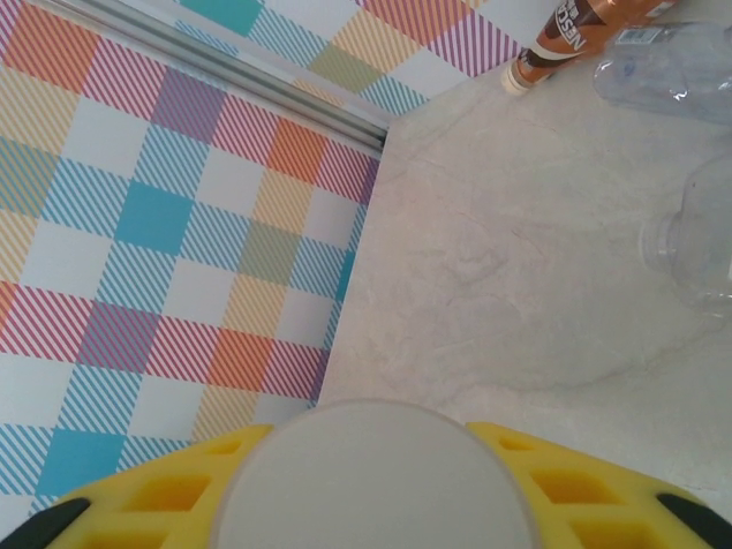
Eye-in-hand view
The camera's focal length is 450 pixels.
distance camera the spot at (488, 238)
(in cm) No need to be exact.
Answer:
46 cm.
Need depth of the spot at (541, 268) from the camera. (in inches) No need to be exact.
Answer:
16 in, roughly.
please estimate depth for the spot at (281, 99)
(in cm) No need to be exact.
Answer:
Roughly 71 cm from the viewpoint.
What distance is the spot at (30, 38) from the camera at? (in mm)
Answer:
That's 566 mm.
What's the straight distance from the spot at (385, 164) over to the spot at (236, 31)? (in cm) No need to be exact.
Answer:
They're about 28 cm apart.
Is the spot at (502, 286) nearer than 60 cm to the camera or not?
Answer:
yes
